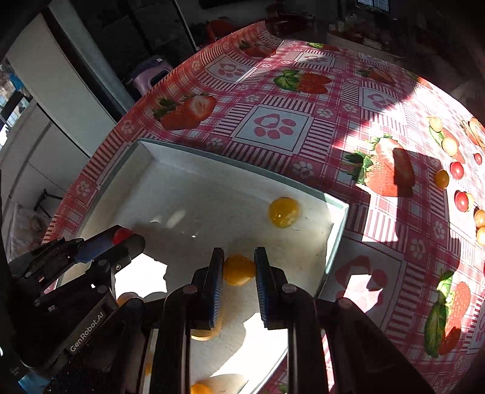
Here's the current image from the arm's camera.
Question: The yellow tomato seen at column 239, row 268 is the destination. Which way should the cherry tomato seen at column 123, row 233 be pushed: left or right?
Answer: right

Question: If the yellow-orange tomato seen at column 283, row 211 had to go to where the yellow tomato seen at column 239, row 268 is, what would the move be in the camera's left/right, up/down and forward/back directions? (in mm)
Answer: 30 millimeters to the left, then 35 millimeters down, then 15 millimeters back

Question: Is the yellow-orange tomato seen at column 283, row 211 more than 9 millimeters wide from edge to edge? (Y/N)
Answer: Y

